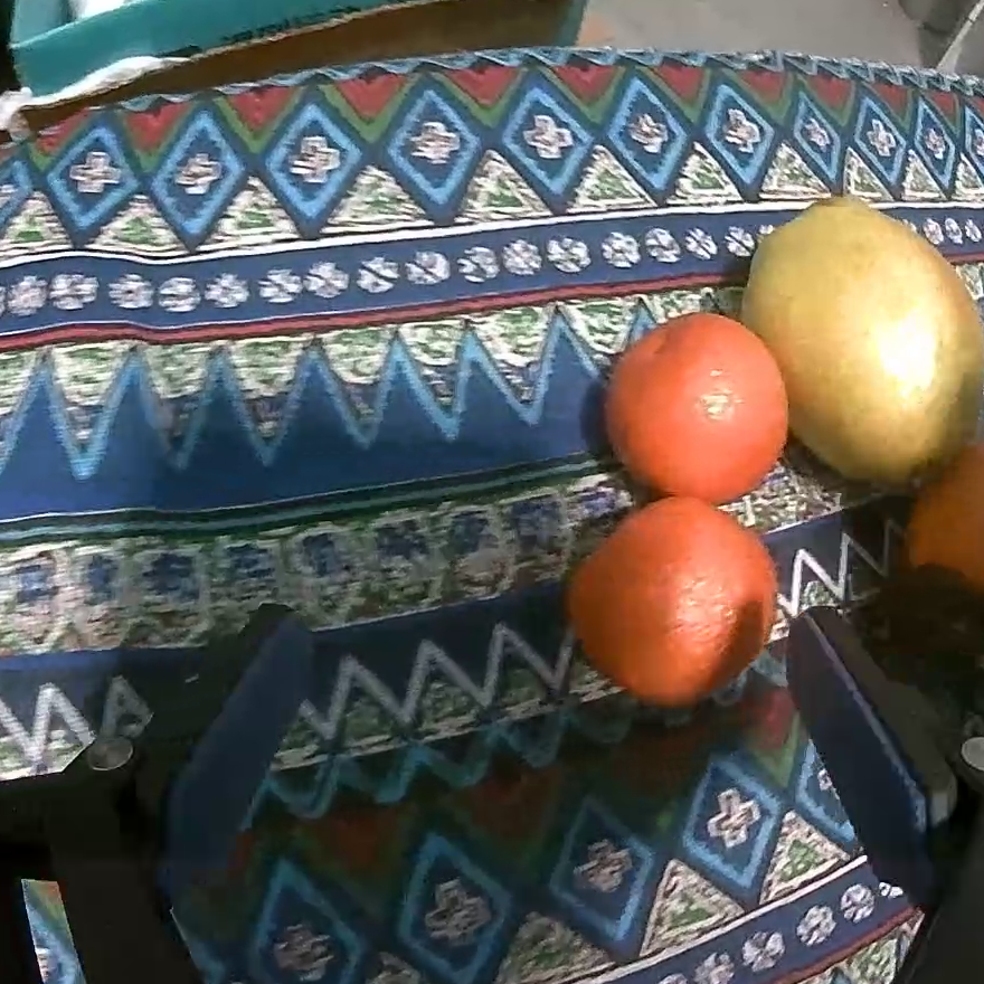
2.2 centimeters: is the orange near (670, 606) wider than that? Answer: yes
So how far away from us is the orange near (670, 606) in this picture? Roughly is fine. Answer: 13 centimeters
